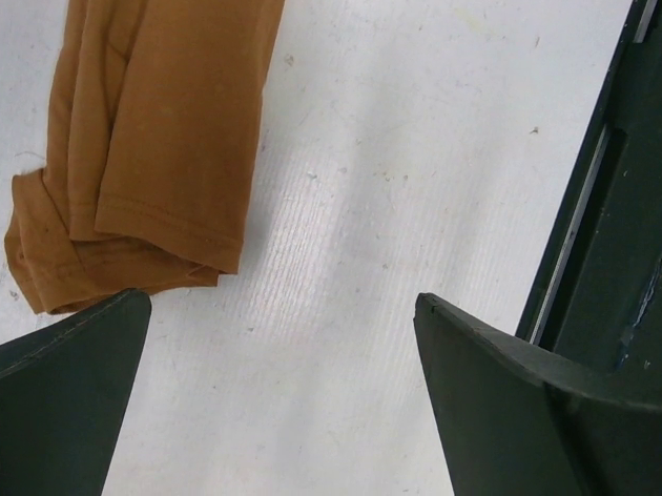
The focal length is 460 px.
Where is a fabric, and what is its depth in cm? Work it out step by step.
Location: (131, 207)
Edge pixels: (48, 133), (252, 167)
Size in the image = √((252 − 48)² + (167 − 133)²) = 207 px
Physical size ≈ 8.9 cm
Depth = focal length × physical size ÷ size in the image = 460 × 8.9 ÷ 207 = 19.8 cm
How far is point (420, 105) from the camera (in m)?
0.250
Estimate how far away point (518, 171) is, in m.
0.275
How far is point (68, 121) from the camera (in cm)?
19.3
